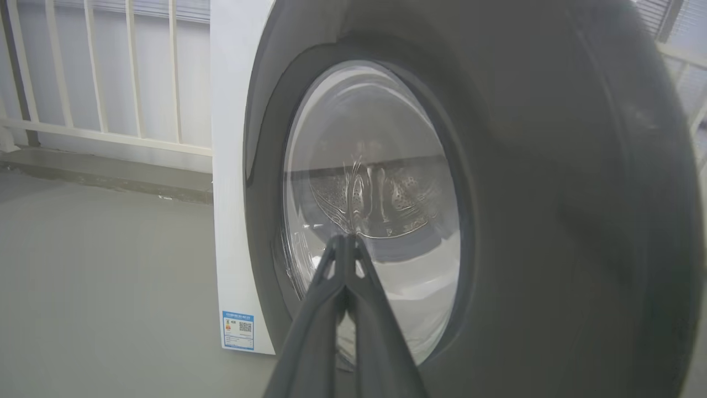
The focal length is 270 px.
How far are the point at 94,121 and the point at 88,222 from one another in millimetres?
504

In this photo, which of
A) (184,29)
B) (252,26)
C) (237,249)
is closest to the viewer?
(252,26)

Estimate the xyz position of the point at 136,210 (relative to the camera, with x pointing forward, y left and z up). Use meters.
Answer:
(1.058, 0.853, -0.070)

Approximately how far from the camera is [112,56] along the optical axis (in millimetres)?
1041

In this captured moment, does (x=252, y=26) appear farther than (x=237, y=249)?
No

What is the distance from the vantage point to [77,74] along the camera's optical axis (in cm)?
105.9

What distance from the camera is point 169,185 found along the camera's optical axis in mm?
1179

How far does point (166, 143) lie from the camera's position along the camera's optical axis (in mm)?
1180

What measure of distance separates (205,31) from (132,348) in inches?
41.56

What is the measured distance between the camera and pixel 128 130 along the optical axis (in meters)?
1.162

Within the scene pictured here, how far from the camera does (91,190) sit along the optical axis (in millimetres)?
1141

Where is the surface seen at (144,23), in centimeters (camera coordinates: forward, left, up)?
(100.2, 79.4, 65.2)

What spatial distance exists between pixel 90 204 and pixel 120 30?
0.691m

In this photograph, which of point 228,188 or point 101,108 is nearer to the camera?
point 228,188

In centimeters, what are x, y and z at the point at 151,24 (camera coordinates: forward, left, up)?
(100.4, 76.7, 64.7)

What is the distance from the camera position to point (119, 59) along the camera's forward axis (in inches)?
41.19

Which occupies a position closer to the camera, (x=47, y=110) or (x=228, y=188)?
(x=228, y=188)

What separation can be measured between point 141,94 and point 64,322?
2.986ft

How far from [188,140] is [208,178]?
19.1 centimetres

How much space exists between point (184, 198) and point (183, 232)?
0.985 ft

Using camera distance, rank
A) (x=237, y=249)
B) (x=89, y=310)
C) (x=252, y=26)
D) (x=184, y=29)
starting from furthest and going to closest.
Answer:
(x=184, y=29) > (x=89, y=310) > (x=237, y=249) > (x=252, y=26)

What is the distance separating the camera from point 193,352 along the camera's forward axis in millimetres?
567

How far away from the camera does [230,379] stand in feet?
1.739
